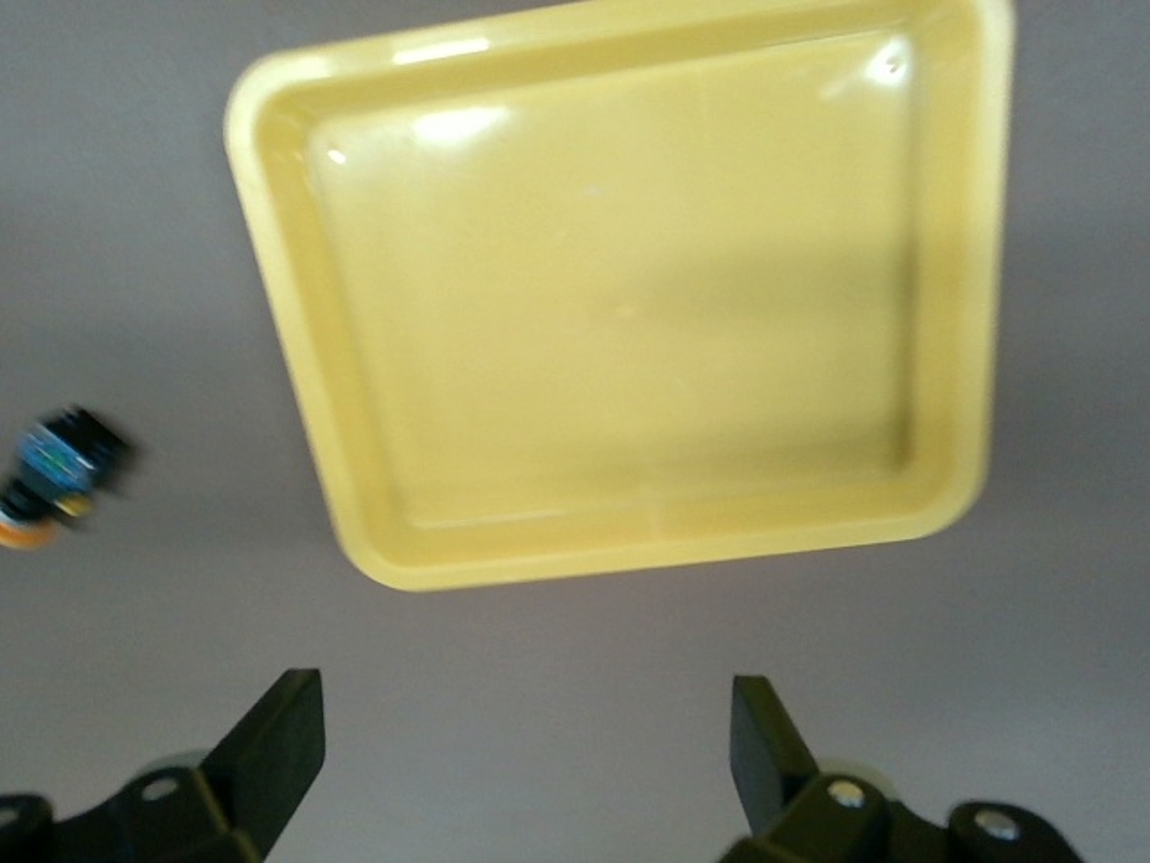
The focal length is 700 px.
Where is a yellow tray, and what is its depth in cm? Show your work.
Location: (629, 274)
Opposite edges: (277, 321), (997, 243)
Span in pixels = sqrt((997 - 277)^2 + (321 - 243)^2) = 724 px
True span: about 33.6 cm
Depth = focal length * true span / span in pixels = 700 * 33.6 / 724 = 32.5 cm
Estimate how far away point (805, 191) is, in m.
0.328
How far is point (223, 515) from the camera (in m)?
0.401
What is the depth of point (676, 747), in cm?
44.6
